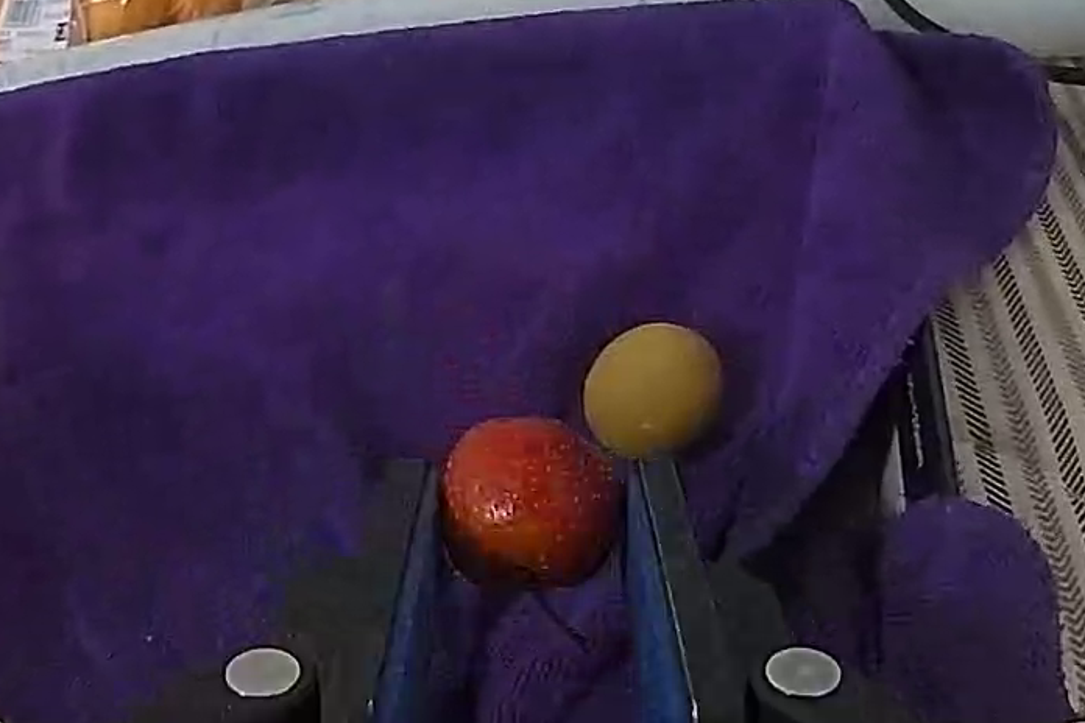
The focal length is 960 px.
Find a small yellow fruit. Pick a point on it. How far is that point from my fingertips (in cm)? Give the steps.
Where the fingertips would meet: pixel (537, 508), depth ≈ 12.9 cm
Small yellow fruit: pixel (650, 387), depth ≈ 15.6 cm
Ahead = object depth - fingertip depth = 15.6 - 12.9 = 2.7 cm
Right of the fingertips ≈ 1.9 cm
Down from the fingertips ≈ -1.3 cm
Distance = √(ahead² + right² + down²) = √(2.7² + 1.9² + (-1.3)²) = 3.5 cm
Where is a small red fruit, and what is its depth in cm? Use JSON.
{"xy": [530, 504], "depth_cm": 10.5}
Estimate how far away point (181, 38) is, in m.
0.265
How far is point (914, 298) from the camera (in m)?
0.142
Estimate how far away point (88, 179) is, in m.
0.253
